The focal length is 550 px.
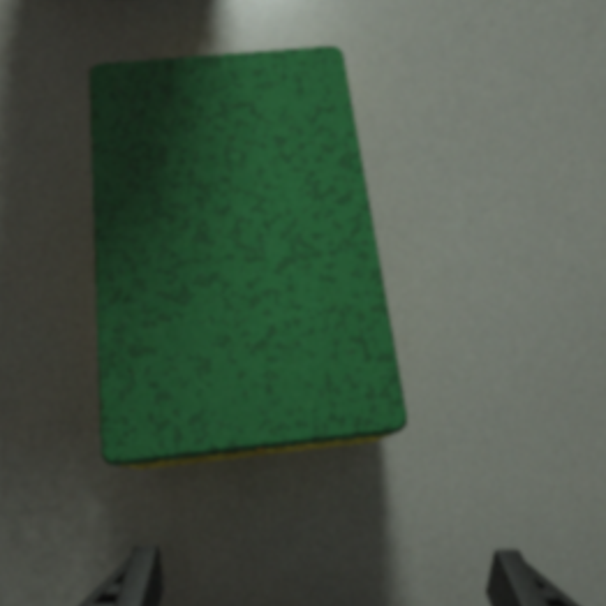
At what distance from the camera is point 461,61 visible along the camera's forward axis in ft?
0.62

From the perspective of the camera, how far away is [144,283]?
0.415ft

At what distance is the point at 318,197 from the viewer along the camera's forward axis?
137mm

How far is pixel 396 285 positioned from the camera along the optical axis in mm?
162

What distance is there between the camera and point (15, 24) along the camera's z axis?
0.599ft

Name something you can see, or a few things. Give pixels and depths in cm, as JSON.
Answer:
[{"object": "sponge", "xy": [234, 262], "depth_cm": 13.0}]

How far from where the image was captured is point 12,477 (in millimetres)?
138

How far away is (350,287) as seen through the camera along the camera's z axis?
5.11 inches

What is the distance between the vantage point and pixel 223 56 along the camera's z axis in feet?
0.48
